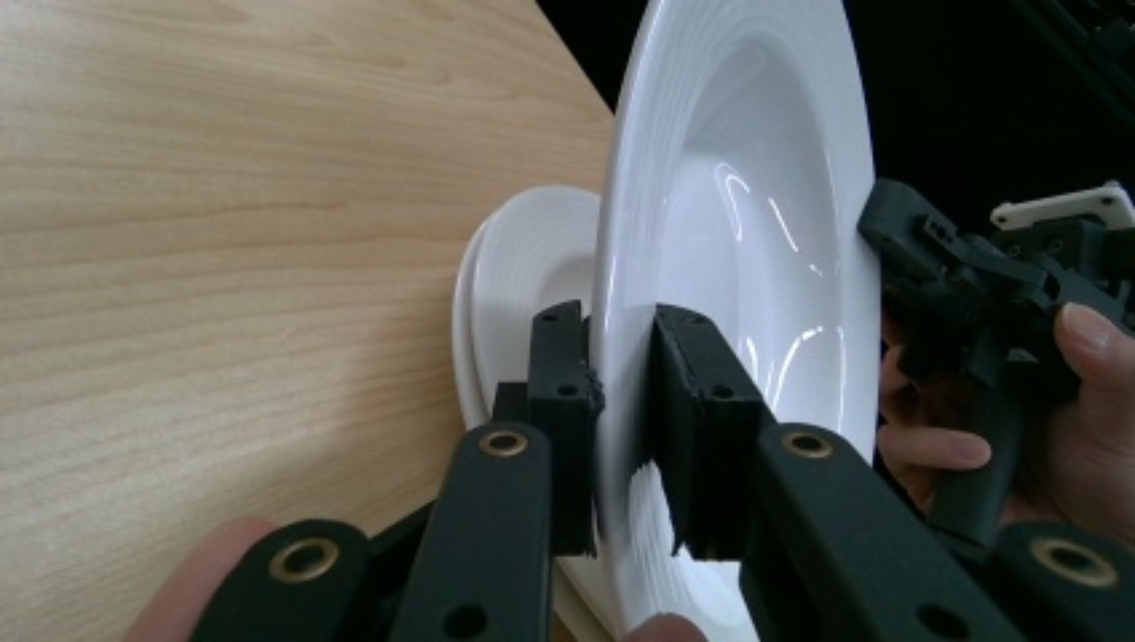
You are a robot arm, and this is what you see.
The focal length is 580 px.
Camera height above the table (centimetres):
14.4
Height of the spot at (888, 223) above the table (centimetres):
13.2
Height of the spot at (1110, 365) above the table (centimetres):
16.2
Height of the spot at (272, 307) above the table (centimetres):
0.0
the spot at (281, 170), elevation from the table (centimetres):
0.0
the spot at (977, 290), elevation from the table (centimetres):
14.3
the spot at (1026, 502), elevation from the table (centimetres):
10.7
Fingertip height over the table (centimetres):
8.8
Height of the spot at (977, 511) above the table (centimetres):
9.5
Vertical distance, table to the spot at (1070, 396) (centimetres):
14.6
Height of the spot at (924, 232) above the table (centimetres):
14.0
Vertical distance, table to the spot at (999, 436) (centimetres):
11.6
